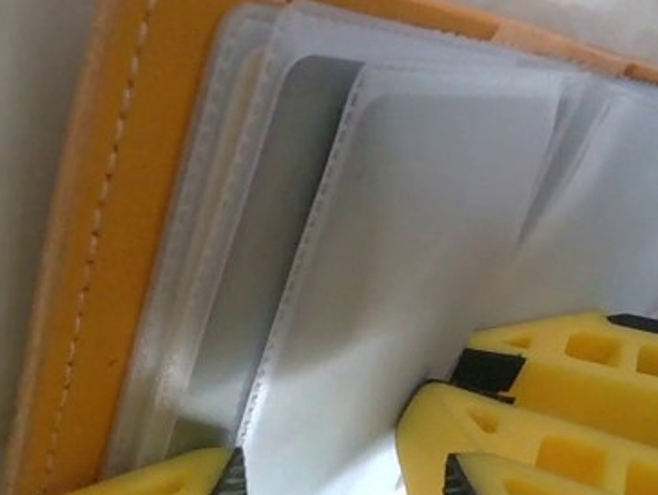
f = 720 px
camera to the surface at (481, 182) longer than camera to the surface at (136, 100)?
Yes.
What is the distance between the camera and the surface at (533, 421)? Reply in plain English.
The depth of the surface at (533, 421) is 116 mm.
Which one is farther, camera-wise: the surface at (261, 66) or the surface at (399, 378)? Reply in plain English.
Of the surface at (261, 66) and the surface at (399, 378), the one farther from the camera is the surface at (399, 378).
How far do you reckon the surface at (609, 459) is from the surface at (48, 147)? Reply in plain English.
The direct distance between the surface at (609, 459) and the surface at (48, 147) works out to 91 mm.
Check which of the surface at (609, 459) and the surface at (48, 147) is farther from the camera. Reply in plain English.
As for the surface at (609, 459) and the surface at (48, 147), the farther away is the surface at (609, 459).
